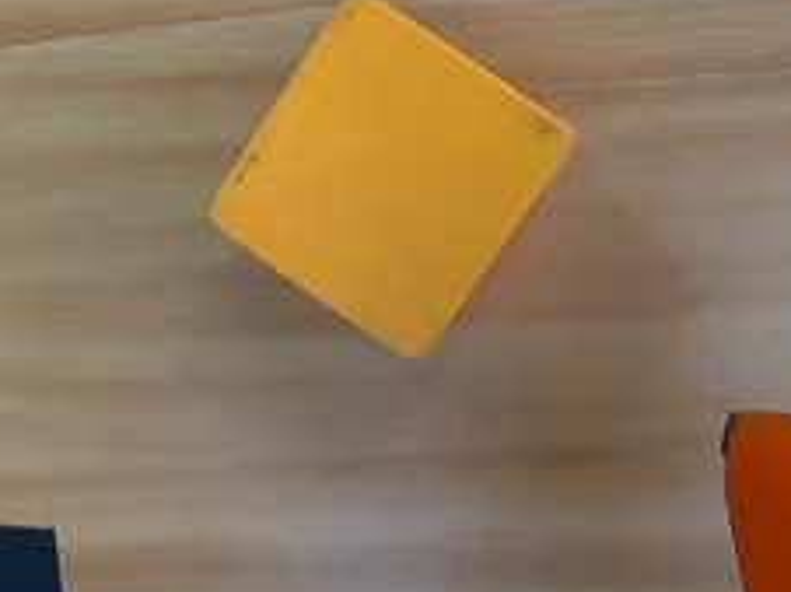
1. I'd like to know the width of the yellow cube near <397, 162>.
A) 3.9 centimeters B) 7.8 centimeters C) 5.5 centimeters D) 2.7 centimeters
A)
